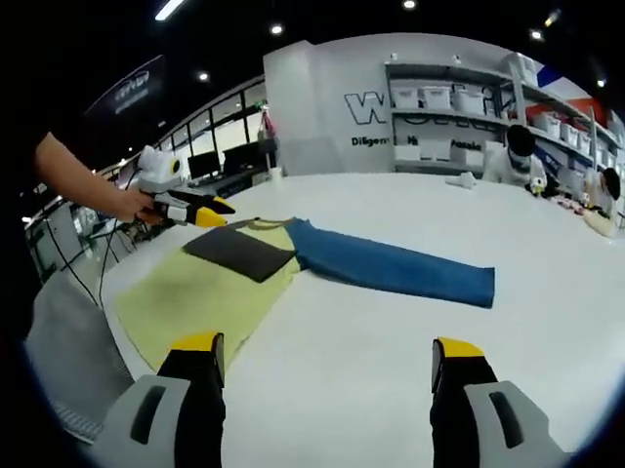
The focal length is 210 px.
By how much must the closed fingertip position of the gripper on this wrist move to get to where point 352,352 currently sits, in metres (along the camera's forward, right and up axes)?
(0.053, 0.016, -0.050)

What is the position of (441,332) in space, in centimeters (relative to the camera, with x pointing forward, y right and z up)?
(17.9, 12.5, -9.4)

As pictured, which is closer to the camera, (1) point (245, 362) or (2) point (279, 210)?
(1) point (245, 362)

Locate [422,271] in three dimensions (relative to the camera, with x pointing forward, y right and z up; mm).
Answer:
(273, 142, -39)

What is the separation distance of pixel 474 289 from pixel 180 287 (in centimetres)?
46.8

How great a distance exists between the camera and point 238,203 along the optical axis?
806 millimetres

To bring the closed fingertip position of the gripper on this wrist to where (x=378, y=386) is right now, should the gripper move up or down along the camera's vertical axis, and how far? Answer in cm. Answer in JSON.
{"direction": "down", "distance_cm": 6.8}

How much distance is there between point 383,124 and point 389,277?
2.595 m

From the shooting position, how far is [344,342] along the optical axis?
194 mm

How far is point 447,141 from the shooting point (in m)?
1.769

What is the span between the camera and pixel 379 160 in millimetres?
2468

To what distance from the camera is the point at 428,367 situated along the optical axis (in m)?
0.149

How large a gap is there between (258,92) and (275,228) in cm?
387.3

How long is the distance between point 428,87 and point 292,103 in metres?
1.729

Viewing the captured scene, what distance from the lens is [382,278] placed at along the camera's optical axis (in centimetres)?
27.3

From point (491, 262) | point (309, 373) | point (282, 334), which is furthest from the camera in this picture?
point (491, 262)

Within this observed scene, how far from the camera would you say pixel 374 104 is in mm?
2140

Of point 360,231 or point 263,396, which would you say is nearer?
point 263,396

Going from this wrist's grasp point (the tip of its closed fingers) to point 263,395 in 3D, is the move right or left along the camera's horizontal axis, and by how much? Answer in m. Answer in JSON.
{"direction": "left", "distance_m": 0.066}

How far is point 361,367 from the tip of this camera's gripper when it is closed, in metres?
0.073

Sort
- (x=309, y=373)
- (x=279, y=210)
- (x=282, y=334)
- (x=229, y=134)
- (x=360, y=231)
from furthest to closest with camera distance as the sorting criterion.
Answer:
(x=229, y=134)
(x=279, y=210)
(x=360, y=231)
(x=282, y=334)
(x=309, y=373)

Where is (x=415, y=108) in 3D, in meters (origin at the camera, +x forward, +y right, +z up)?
(1.527, 0.874, 1.301)

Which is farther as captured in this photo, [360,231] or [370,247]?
[360,231]

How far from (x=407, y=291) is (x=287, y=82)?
3.000 m

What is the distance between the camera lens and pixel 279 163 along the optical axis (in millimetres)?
2723

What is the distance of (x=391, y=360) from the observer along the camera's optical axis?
0.165m

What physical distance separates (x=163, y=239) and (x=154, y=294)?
389mm
